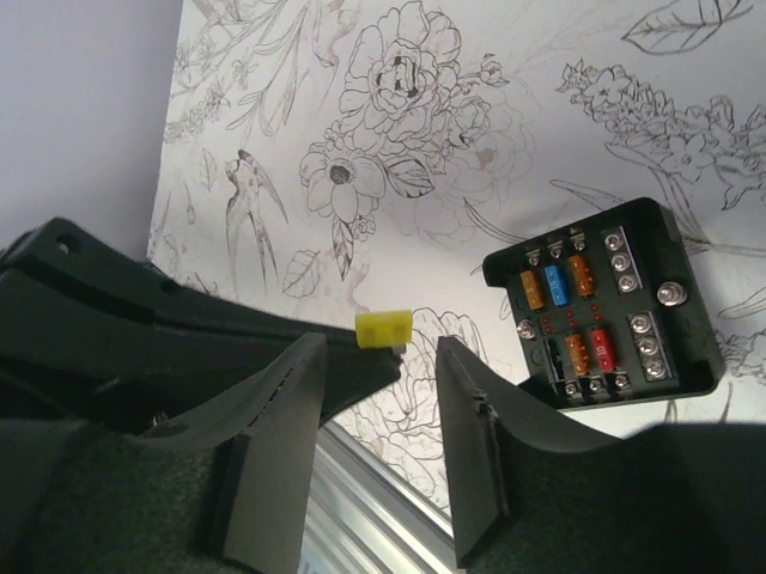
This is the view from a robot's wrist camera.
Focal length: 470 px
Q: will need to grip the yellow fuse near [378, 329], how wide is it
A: Roughly 1.2 centimetres.
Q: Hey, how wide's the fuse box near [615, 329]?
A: Roughly 8.7 centimetres.
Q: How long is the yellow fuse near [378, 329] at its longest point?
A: Roughly 1.8 centimetres.
